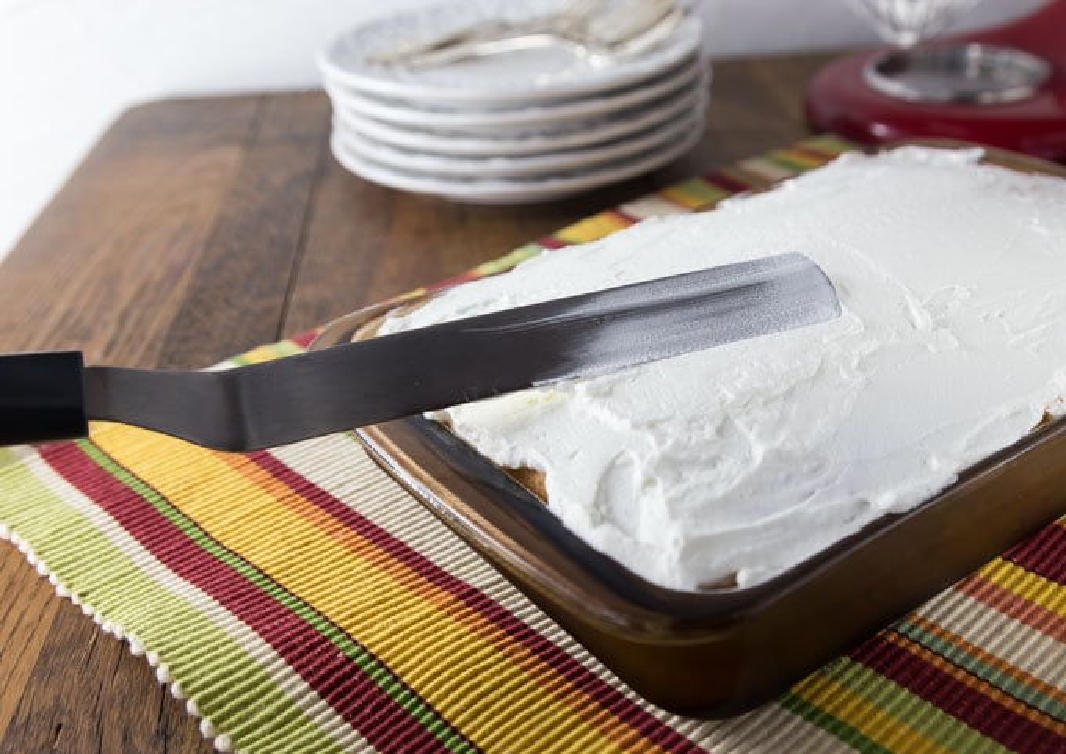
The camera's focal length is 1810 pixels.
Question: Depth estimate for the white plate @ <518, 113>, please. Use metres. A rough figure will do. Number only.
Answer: 0.90

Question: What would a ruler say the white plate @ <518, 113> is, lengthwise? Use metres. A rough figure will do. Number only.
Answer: 0.19

